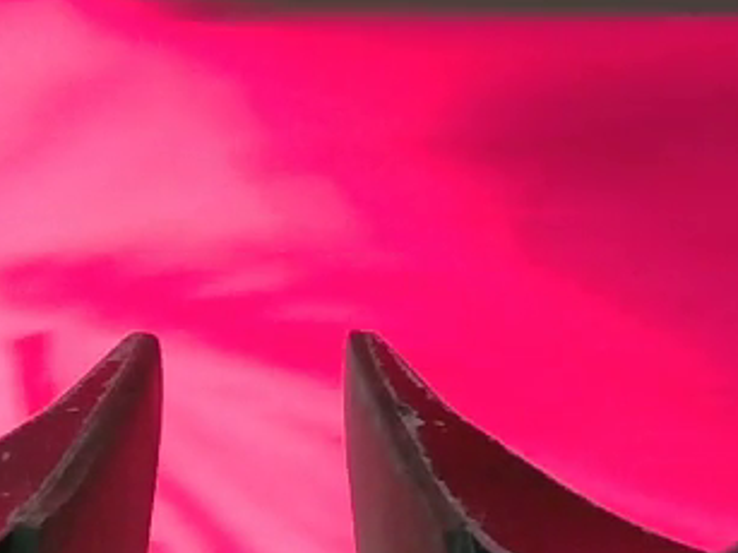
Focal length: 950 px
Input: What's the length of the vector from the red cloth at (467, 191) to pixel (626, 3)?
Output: 3.9 cm
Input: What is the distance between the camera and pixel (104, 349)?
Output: 24.5 cm
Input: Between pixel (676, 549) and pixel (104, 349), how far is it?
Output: 19.3 cm
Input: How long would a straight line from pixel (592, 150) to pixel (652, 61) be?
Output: 1.6 cm
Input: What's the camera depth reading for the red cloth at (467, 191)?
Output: 15.5 cm
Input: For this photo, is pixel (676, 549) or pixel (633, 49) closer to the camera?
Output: pixel (676, 549)
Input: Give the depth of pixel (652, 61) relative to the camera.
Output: 12.8 cm
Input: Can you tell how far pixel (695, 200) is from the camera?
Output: 13.4 cm
